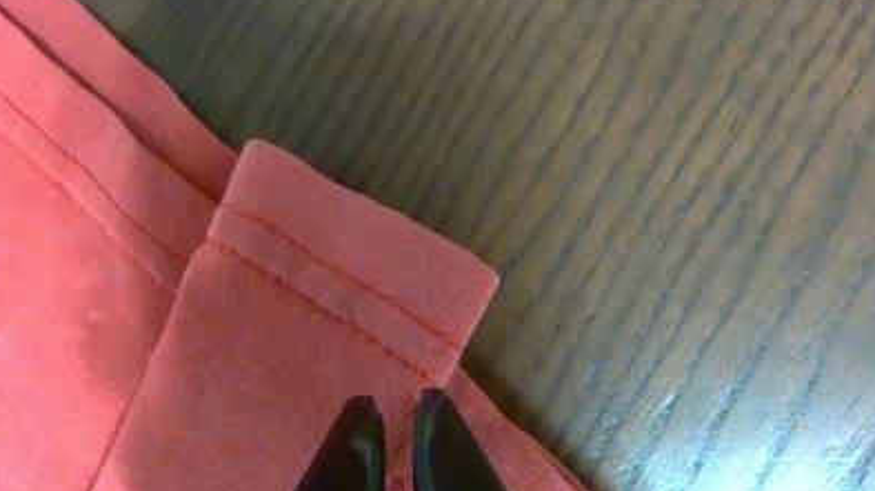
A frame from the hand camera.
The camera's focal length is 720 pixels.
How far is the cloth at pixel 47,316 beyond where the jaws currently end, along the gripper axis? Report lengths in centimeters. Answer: 4.7cm.
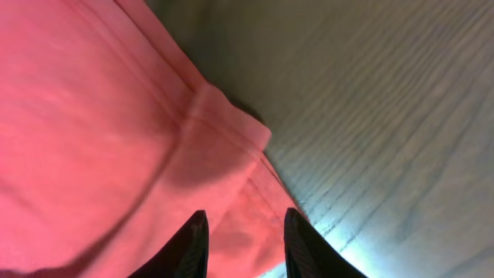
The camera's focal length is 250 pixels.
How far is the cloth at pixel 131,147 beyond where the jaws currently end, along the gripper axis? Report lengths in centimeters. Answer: 6.4cm.
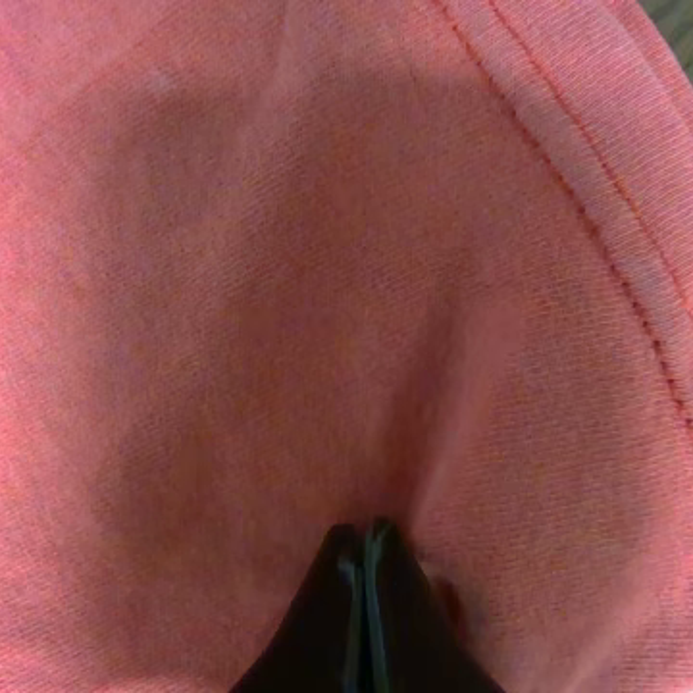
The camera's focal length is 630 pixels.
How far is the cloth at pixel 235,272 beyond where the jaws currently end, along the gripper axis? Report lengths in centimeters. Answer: 1.8cm.
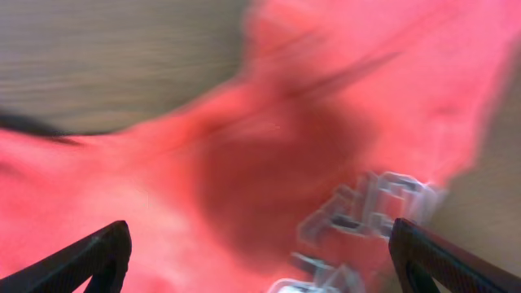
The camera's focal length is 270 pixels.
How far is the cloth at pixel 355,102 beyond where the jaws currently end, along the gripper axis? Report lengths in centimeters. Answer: 15.1cm.
